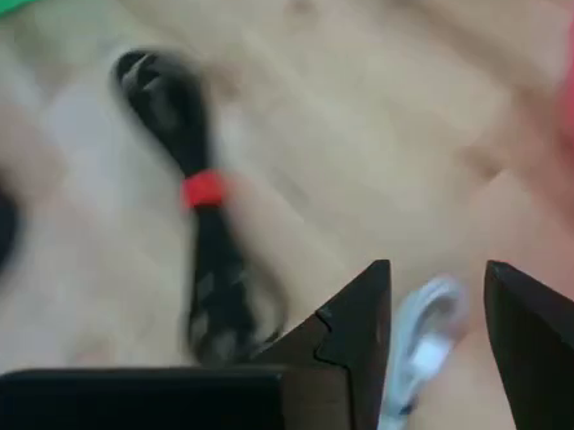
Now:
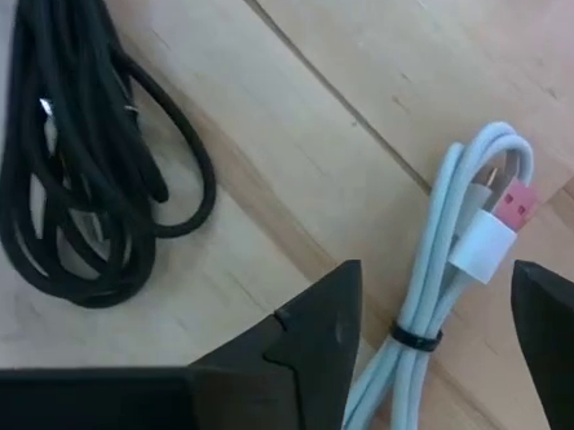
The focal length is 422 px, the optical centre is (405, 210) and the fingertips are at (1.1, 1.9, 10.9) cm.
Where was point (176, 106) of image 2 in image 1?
[265, 272]
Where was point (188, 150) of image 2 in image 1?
[271, 295]
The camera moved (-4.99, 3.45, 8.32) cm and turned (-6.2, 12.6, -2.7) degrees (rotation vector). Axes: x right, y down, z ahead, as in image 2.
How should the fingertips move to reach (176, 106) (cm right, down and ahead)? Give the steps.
In image 1: (265, 272)
Lens distortion: small
Corrected for the turn = (265, 272) rotated by (6.2, -12.6, 2.7) degrees = (152, 220)
Disparity in y = 220 − 106 = 114 px
Pixels from centre = 220 − 210 = 10 px
Depth = (focal length × move down − pixels from centre × move ahead) ÷ disparity = (422 × 3.45 − 10 × 8.32) ÷ 114 = (1455.9 − 83.2) ÷ 114 = 1372.7 ÷ 114 = 12.0 cm
Right of the camera = (x − centre x) × depth ÷ focal length = (176 − 405) × 12.0 ÷ 422 = -6.5 cm
Down from the camera = (y − centre y) × depth ÷ focal length = (106 − 210) × 12.0 ÷ 422 = -3.0 cm
From the fingertips = (right, down, depth) − fingertips = (-6.5, -3.0, 12.0) − (1.1, 1.9, 10.9) = (-7.6, -4.9, 1.1) cm
Would the fingertips close on that exact spot? no
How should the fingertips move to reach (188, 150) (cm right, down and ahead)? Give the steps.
In image 1: (271, 295)
Lens distortion: small
Corrected for the turn = (271, 295) rotated by (6.2, -12.6, 2.7) degrees = (159, 245)
Disparity in y = 245 − 150 = 95 px
Pixels from centre = 245 − 210 = 35 px
Depth = (focal length × move down − pixels from centre × move ahead) ÷ disparity = (422 × 3.45 − 35 × 8.32) ÷ 95 = (1455.9 − 291.2) ÷ 95 = 1164.7 ÷ 95 = 12.3 cm
Right of the camera = (x − centre x) × depth ÷ focal length = (188 − 405) × 12.3 ÷ 422 = -6.3 cm
Down from the camera = (y − centre y) × depth ÷ focal length = (150 − 210) × 12.3 ÷ 422 = -1.7 cm
From the fingertips = (right, down, depth) − fingertips = (-6.3, -1.7, 12.3) − (1.1, 1.9, 10.9) = (-7.4, -3.6, 1.4) cm
Would the fingertips close on that exact spot? no
